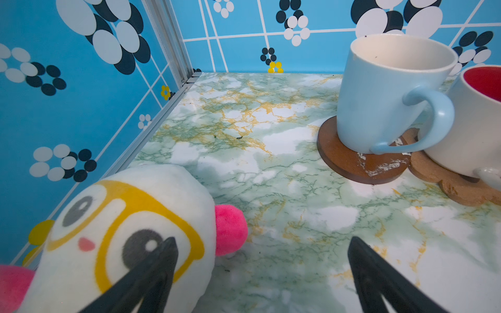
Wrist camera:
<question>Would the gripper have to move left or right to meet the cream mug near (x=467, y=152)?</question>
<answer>right</answer>
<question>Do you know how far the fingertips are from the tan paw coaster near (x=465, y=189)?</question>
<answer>about 24.3 cm</answer>
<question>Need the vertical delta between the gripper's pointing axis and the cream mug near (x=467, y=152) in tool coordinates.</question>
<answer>up by 0.3 cm</answer>
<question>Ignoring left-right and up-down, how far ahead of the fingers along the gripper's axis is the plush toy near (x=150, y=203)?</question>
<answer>about 2.7 cm</answer>
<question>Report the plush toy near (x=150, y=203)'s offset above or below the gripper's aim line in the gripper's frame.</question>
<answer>up by 0.3 cm</answer>
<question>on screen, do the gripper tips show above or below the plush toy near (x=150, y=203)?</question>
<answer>below</answer>
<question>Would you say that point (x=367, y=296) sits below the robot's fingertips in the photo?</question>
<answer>yes</answer>
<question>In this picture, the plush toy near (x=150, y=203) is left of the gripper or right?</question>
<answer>left</answer>
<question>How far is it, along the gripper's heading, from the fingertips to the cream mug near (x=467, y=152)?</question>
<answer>about 9.3 cm</answer>
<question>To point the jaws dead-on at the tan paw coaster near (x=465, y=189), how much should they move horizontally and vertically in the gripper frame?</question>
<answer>right by 22.3 cm, then down by 3.7 cm</answer>
